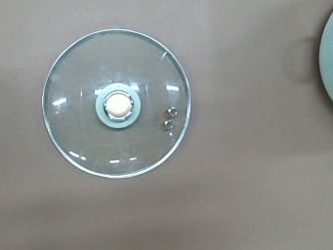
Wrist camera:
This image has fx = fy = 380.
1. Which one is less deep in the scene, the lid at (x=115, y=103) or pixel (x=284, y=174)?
the lid at (x=115, y=103)
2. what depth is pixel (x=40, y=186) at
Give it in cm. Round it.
about 60 cm
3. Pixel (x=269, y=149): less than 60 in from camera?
yes
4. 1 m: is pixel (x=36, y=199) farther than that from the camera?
no
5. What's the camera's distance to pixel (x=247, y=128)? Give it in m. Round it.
about 0.65 m
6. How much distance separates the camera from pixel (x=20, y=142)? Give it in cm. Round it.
about 59 cm
